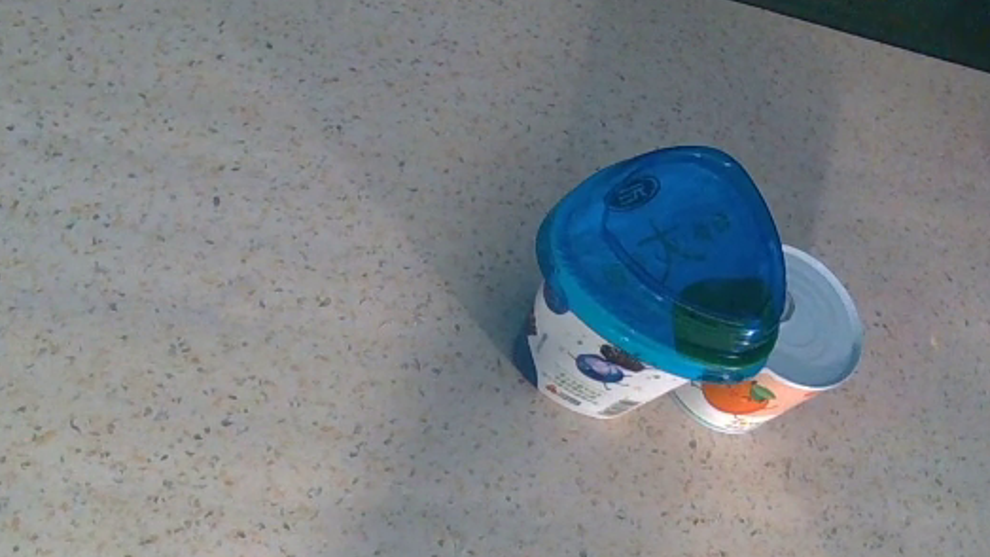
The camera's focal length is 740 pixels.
Question: gripper aperture needed for the blue lid seen at [665, 256]?
Answer: Roughly 0.092 m.

Question: distance camera the blue lid seen at [665, 256]
Answer: Roughly 0.266 m.

